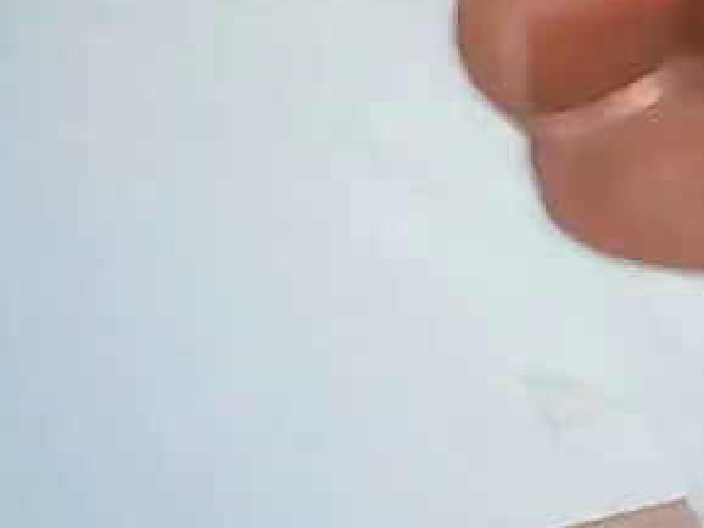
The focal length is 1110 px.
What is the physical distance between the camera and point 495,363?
11.38 inches

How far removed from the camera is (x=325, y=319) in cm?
28.3

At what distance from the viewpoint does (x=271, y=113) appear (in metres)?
0.304

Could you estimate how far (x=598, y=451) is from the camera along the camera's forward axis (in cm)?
28.4

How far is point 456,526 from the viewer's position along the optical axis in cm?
26.6

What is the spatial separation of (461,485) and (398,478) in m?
0.016

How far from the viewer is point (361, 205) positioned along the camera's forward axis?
30.2 centimetres

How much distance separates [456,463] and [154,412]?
0.240ft

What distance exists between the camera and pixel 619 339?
0.302 metres

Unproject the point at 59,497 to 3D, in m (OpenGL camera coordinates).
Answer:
(-0.063, -0.050, -0.248)

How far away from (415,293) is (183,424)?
7.0 cm

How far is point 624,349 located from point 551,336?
2.1 cm

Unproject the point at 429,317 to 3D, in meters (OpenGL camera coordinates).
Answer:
(0.020, -0.014, -0.291)

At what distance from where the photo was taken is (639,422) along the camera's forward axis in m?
0.291
